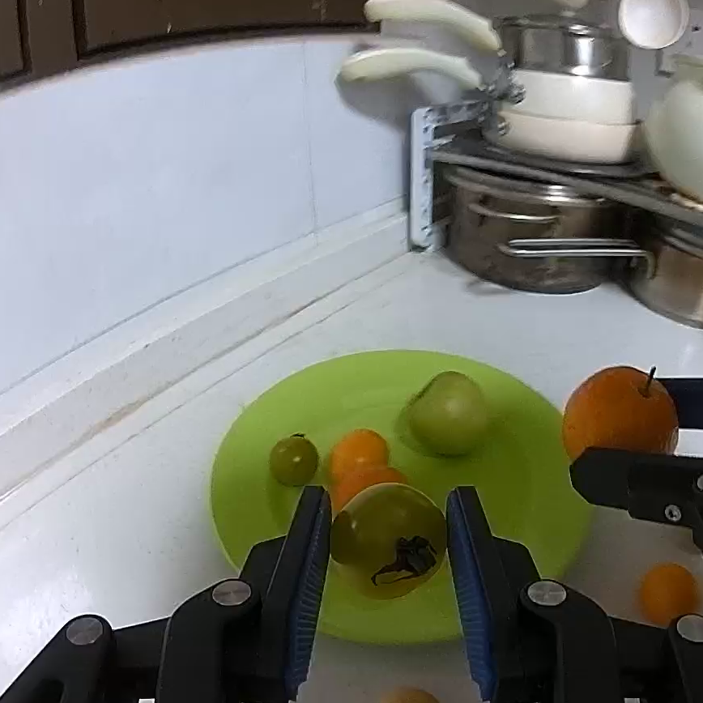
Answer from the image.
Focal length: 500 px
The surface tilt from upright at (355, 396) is 73 deg.
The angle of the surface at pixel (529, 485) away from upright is 70 deg.
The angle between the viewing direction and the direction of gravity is 56 deg.
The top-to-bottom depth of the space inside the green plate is 15 mm.
